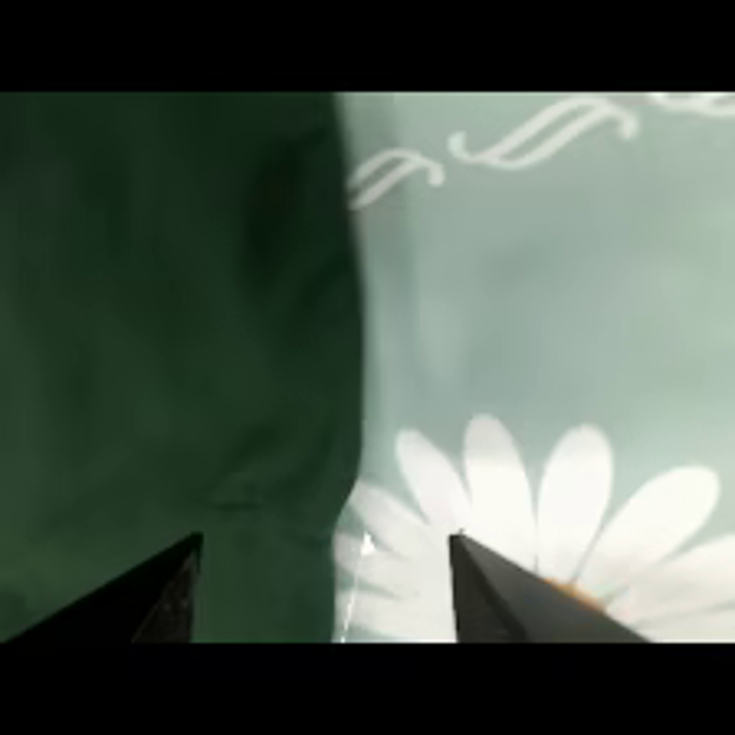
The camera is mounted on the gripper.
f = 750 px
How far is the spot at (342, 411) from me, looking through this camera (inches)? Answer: around 8.2 in
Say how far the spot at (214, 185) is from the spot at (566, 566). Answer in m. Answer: around 0.134 m
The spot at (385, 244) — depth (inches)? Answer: around 6.9 in
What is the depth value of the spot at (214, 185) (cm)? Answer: around 18.8 cm
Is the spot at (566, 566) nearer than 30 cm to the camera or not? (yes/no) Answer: yes
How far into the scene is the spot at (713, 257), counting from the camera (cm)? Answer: around 14.7 cm
